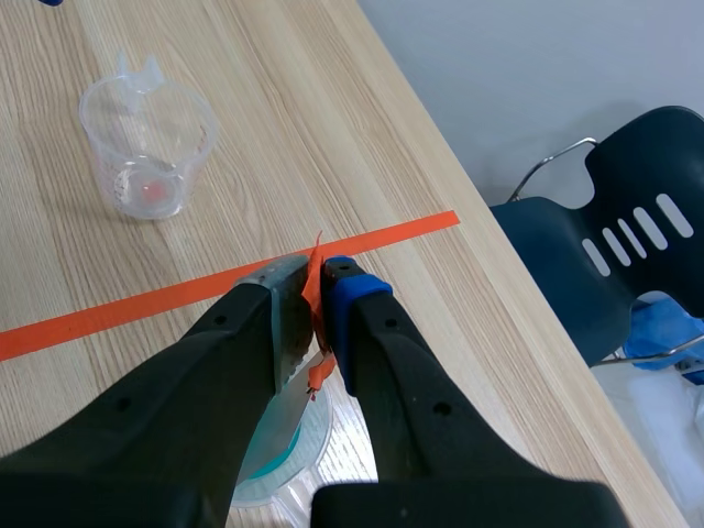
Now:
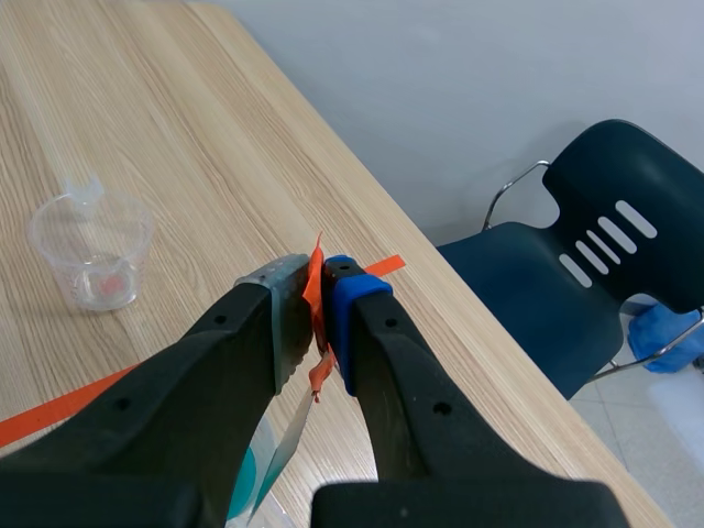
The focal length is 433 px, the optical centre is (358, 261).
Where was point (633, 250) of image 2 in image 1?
[663, 246]
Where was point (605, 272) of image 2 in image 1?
[627, 263]
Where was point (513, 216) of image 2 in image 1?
[544, 191]
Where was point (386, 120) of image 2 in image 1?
[438, 66]
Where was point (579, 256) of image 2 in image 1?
[603, 244]
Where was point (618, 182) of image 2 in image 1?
[665, 174]
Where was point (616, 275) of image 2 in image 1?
[638, 269]
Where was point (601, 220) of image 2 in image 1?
[636, 211]
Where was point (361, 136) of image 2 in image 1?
[407, 79]
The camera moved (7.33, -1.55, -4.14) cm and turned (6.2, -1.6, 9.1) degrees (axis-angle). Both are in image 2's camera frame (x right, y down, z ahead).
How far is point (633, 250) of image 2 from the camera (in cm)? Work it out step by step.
Same point in image 1: (663, 246)
Lens distortion: small
Corrected for the turn = (663, 246) rotated by (-6.2, 1.6, -9.1) degrees = (678, 243)
Parallax in x = 678 - 633 = 45 px
Pixels from centre = 678 - 358 = 320 px
Depth = (focal length * move right - pixels from centre * move ahead) / parallax = (433 * 7.33 - 320 * (-4.14)) / 45 = (3173.89 - (-1324.8)) / 45 = 4498.69 / 45 = 100.0 cm
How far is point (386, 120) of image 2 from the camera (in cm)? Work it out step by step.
Same point in image 1: (438, 66)
Lens distortion: small
Corrected for the turn = (438, 66) rotated by (-6.2, 1.6, -9.1) degrees = (420, 108)
Parallax in x = 420 - 386 = 34 px
Pixels from centre = 420 - 358 = 62 px
Depth = (focal length * move right - pixels from centre * move ahead) / parallax = (433 * 7.33 - 62 * (-4.14)) / 34 = (3173.89 - (-256.68)) / 34 = 3430.57 / 34 = 100.9 cm
